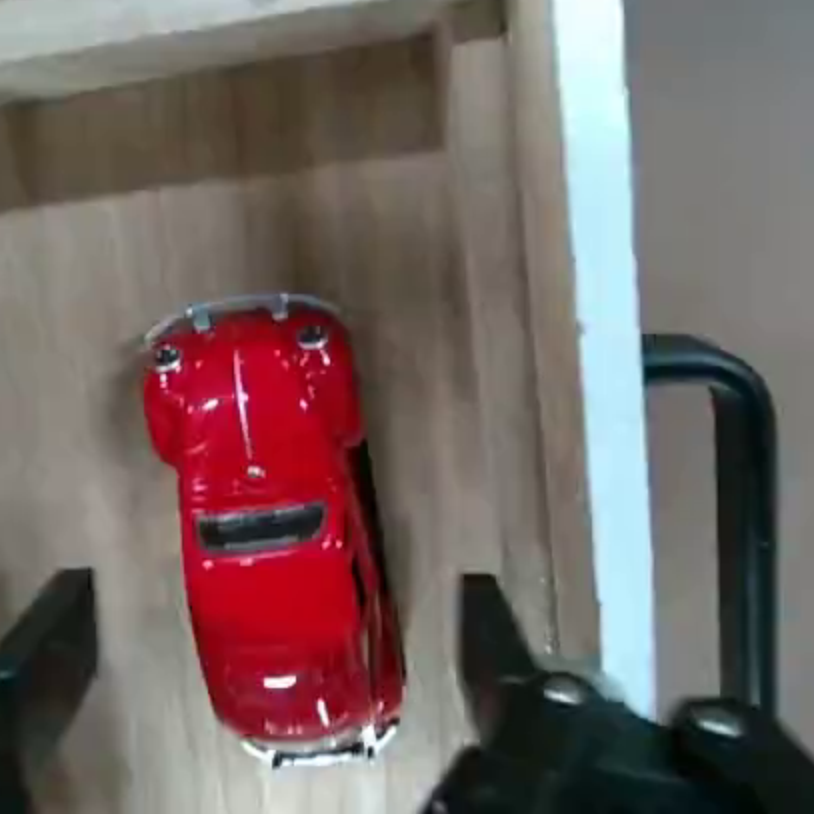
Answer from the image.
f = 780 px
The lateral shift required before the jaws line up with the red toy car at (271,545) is 0.2 cm to the left.
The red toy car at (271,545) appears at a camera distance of 15.1 cm.
